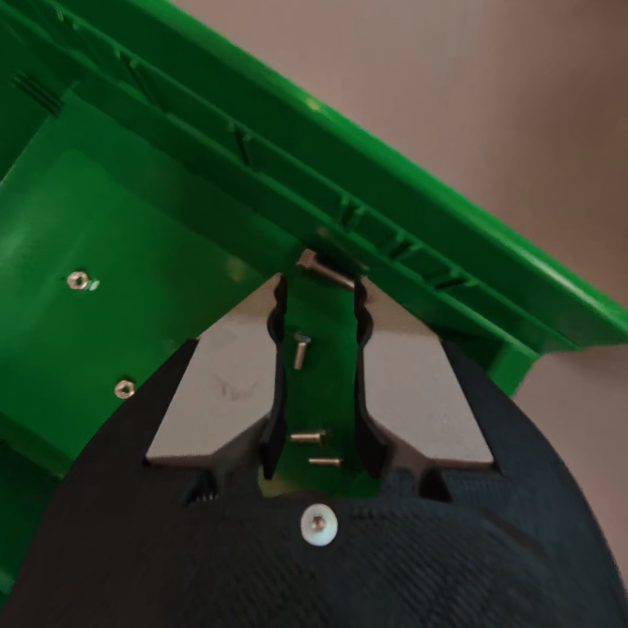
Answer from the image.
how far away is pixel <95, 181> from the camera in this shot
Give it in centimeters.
18.0 cm.
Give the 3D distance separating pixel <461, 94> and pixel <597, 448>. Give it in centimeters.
23.1 cm.
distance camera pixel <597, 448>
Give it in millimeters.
186 mm.
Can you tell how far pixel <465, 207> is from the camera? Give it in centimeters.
8.4 cm.
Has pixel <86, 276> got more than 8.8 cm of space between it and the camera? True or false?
True.
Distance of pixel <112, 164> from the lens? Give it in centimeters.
18.0 cm.
